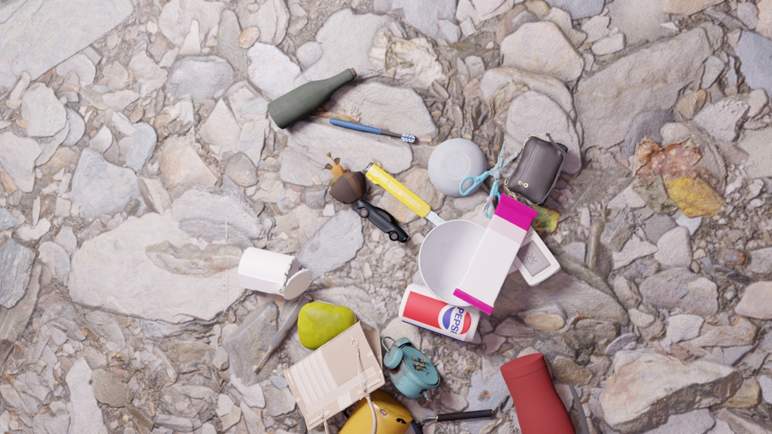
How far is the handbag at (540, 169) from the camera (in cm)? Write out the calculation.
Edge pixels: (548, 133), (516, 196)
Physical span across the view ≈ 12.1 cm
Span in pixels = √((548 - 516)² + (196 - 133)²) = 71 px
Focal length ≈ 550 px
Depth = focal length × physical span / span in pixels = 550 × 12.1 / 71 = 93.7 cm
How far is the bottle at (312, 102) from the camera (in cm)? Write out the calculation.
Edge pixels: (271, 118), (355, 72)
Physical span across the view ≈ 17.7 cm
Span in pixels = √((355 - 271)² + (118 - 72)²) = 96 px
Depth = focal length × physical span / span in pixels = 550 × 17.7 / 96 = 101.4 cm
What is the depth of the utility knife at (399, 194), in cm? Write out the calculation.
Edge pixels: (366, 167), (441, 224)
Physical span across the view ≈ 17.0 cm
Span in pixels = √((441 - 366)² + (224 - 167)²) = 94 px
Depth = focal length × physical span / span in pixels = 550 × 17.0 / 94 = 99.5 cm
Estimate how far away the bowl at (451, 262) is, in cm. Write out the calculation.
Edge pixels: (463, 219), (446, 302)
Physical span across the view ≈ 14.5 cm
Span in pixels = √((463 - 446)² + (302 - 219)²) = 85 px
Depth = focal length × physical span / span in pixels = 550 × 14.5 / 85 = 93.8 cm
